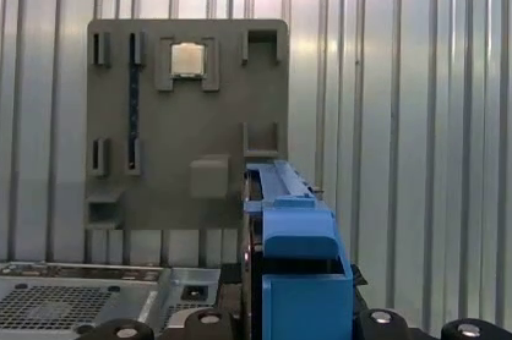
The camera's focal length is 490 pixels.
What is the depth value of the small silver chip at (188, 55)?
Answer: around 493 millimeters
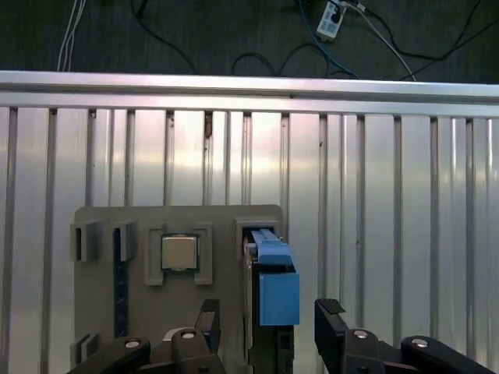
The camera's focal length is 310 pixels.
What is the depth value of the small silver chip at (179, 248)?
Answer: around 293 millimeters
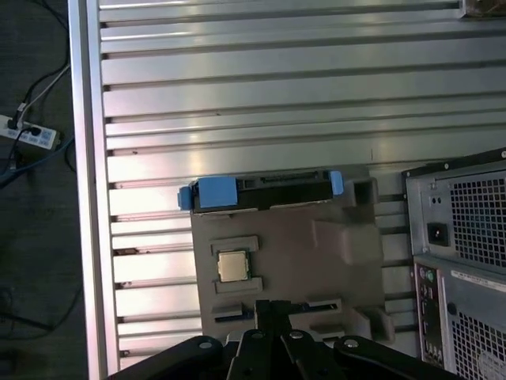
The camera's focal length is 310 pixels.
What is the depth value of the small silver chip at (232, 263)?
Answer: around 354 millimeters
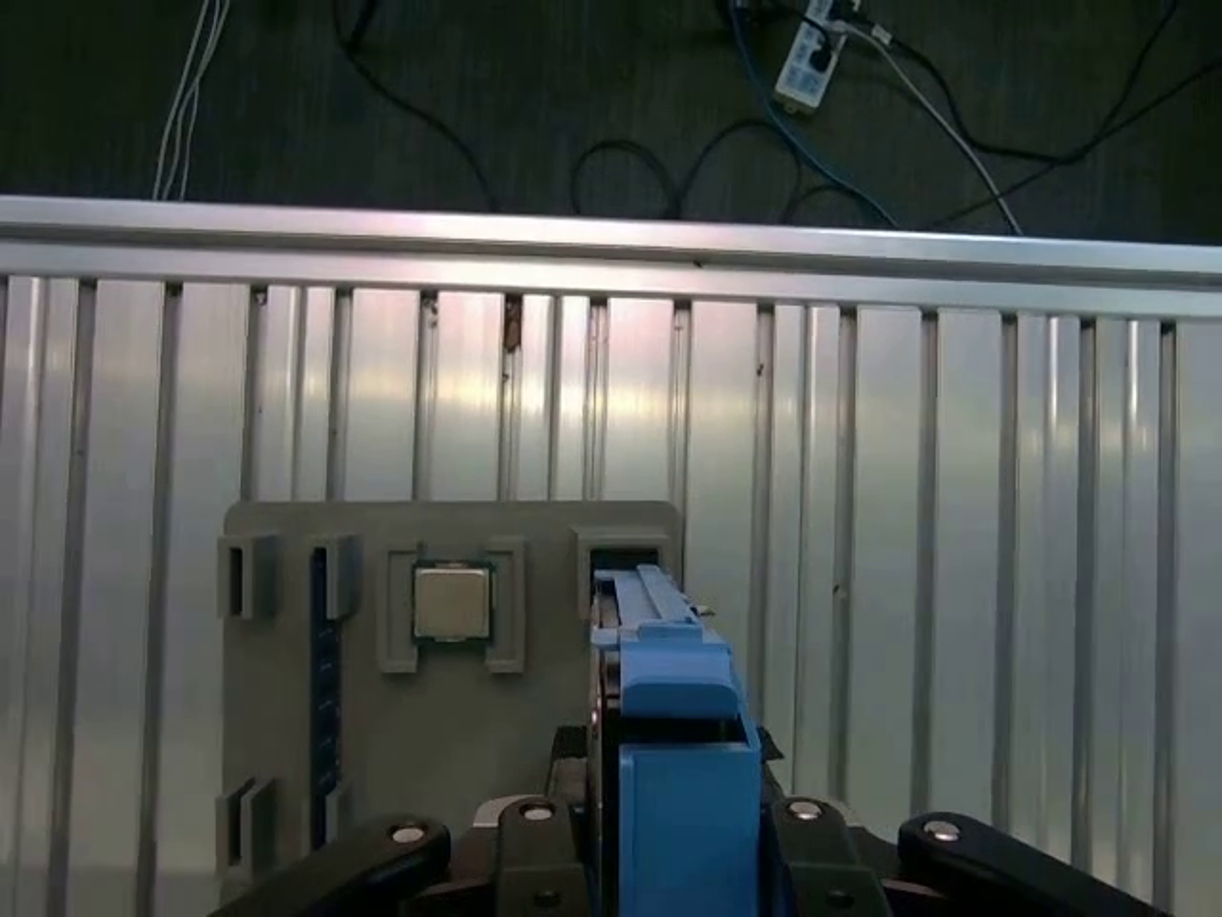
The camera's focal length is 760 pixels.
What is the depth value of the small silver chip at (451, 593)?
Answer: around 331 millimeters
